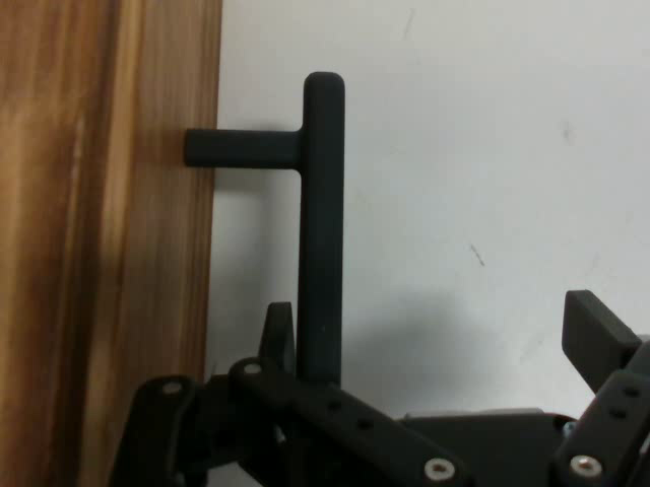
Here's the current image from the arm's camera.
Weighing the spot at column 457, row 439 against the spot at column 226, row 121 for camera distance, the nearer is the spot at column 457, row 439.
Relative to the camera, the spot at column 510, row 332 is deeper than the spot at column 308, row 229 by 66 millimeters.
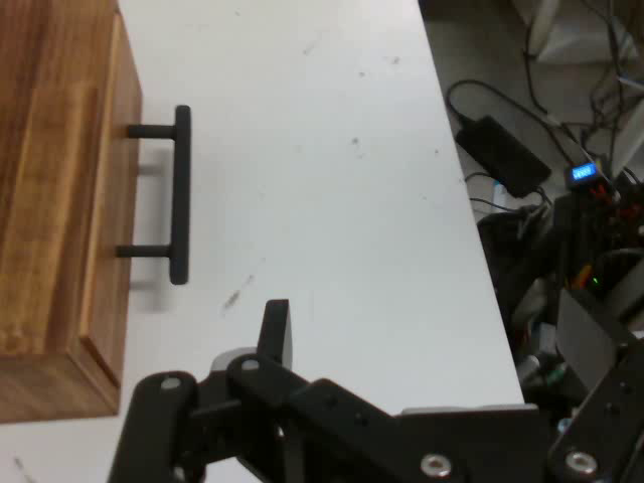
Weighing the spot at column 19, row 359 against the spot at column 626, row 378 for camera distance, the nearer is the spot at column 626, row 378.
Relative to the camera, the spot at column 221, row 129 is deeper than the spot at column 82, row 454 by 180 millimeters.
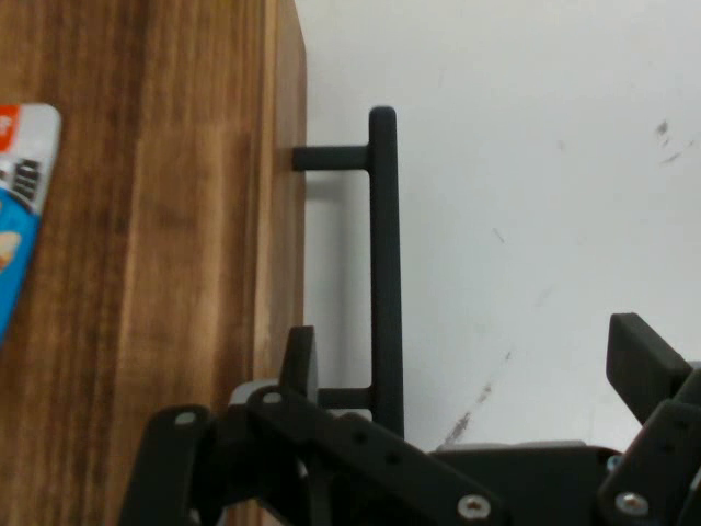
Relative to the camera, the spot at column 409, row 66 is deeper than the spot at column 259, row 235 by 165 millimeters.
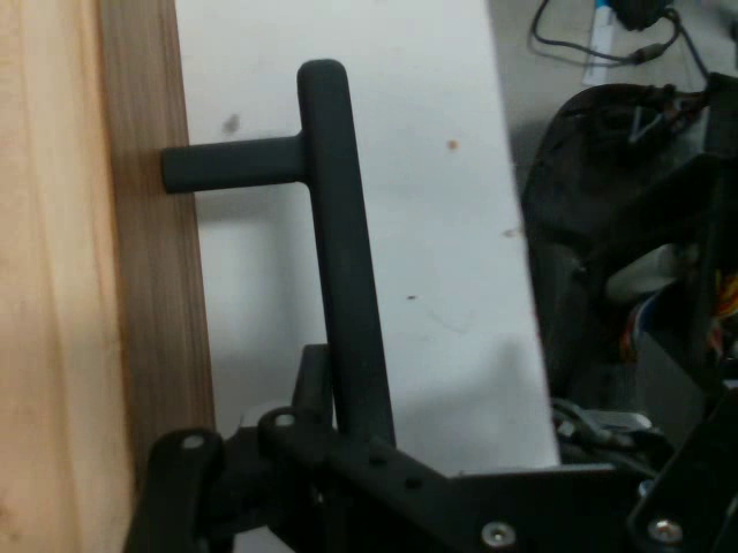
Relative to the camera, the spot at column 521, row 433 is deeper than the spot at column 61, row 335 by 123 millimeters.
